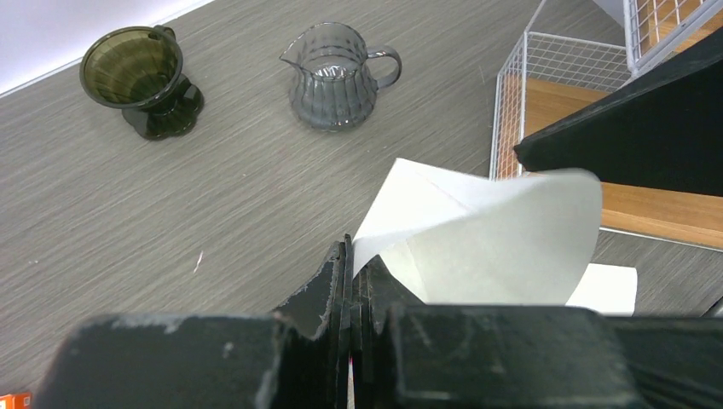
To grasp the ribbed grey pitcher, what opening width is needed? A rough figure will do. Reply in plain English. Best guess: 12 centimetres.
